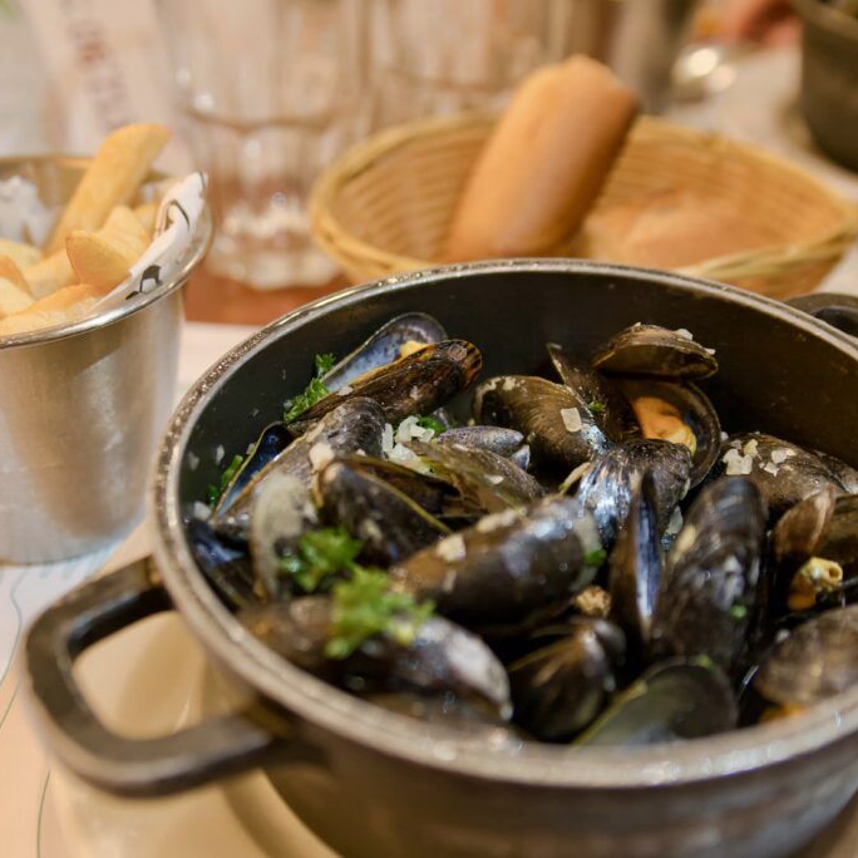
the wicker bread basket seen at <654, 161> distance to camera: 49.5 centimeters
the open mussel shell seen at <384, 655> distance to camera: 21.0 centimeters
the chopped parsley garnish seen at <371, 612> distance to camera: 21.1 centimeters
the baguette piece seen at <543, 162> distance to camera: 42.5 centimeters
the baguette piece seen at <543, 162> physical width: 4.4 centimeters
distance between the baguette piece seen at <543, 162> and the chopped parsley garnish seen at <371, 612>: 25.4 centimeters
